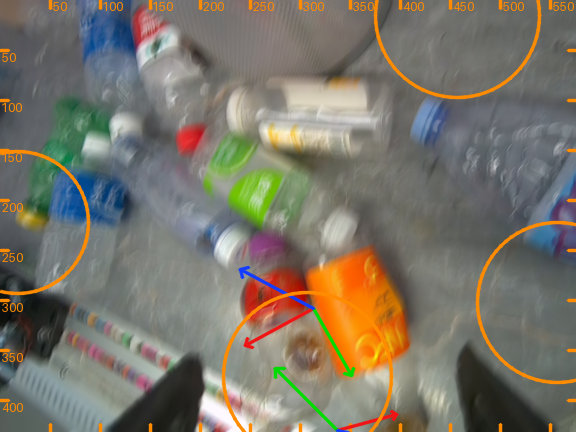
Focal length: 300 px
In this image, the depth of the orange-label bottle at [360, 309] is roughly 21.7 cm.
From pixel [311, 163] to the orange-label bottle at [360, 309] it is 14.3 cm.
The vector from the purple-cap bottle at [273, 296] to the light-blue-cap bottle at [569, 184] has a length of 22.3 cm.
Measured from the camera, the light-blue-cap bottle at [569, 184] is 17.0 cm away.
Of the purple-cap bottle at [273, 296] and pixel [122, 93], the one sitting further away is pixel [122, 93].
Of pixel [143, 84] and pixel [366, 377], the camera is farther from pixel [143, 84].
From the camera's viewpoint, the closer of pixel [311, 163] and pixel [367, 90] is pixel [367, 90].
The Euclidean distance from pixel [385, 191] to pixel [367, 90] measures 8.6 cm.
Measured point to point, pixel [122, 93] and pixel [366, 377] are 36.6 cm apart.
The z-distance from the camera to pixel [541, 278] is 20.9 cm.
